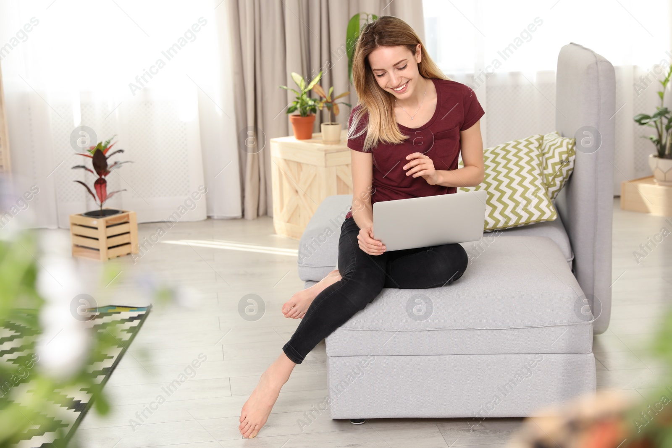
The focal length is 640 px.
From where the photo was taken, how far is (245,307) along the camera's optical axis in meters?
2.54

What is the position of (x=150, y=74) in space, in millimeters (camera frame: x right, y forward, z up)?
(-1062, 3701, 858)

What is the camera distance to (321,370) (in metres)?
2.00

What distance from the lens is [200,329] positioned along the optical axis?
2.33 m

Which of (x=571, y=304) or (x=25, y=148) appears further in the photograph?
(x=25, y=148)

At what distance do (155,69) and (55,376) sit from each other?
3.64 metres

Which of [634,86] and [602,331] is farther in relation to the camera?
[634,86]

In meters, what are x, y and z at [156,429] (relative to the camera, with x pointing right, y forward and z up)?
(-0.48, 1.71, -0.55)

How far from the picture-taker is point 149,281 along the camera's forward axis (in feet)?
1.15

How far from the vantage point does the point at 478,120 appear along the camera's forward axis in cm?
184

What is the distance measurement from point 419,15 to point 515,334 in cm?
260

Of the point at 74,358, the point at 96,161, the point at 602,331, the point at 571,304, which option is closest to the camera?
the point at 74,358

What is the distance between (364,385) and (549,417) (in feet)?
4.70

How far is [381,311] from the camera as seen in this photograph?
1.65 meters

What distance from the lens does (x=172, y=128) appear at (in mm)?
3814

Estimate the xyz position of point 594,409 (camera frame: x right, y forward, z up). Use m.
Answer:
(0.09, 0.22, -0.06)

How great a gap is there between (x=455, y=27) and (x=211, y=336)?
2.51 meters

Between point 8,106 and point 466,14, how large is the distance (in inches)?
106

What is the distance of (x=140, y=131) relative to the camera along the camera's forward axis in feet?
12.4

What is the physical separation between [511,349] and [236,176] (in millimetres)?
2551

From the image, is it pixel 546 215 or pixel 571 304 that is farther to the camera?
pixel 546 215

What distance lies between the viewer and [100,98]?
369 cm

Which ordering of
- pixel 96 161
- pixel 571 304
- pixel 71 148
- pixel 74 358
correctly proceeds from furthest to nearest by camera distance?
pixel 71 148 > pixel 96 161 > pixel 571 304 > pixel 74 358
